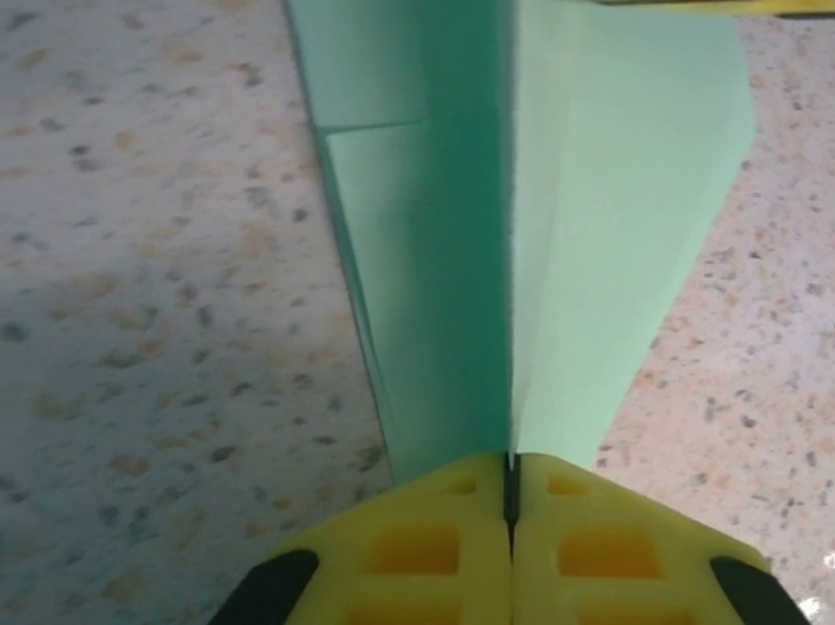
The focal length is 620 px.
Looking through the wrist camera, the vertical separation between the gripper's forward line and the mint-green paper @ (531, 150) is 4.2 centimetres up.
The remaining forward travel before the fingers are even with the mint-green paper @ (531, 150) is 3.6 centimetres.
